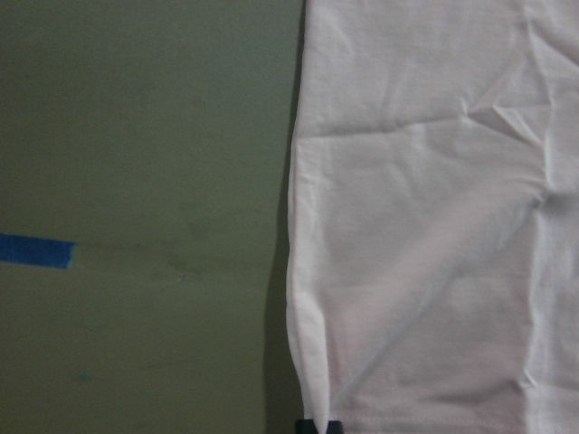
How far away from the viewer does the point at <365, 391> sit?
16.0cm
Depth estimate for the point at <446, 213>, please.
16.6cm
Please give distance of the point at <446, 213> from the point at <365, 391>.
7.5cm
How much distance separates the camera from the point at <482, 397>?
16.8cm
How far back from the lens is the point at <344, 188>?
16.3cm
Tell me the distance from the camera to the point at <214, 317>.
15.7cm
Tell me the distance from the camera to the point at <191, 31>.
15.8cm
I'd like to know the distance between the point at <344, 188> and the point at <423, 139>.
3.8cm
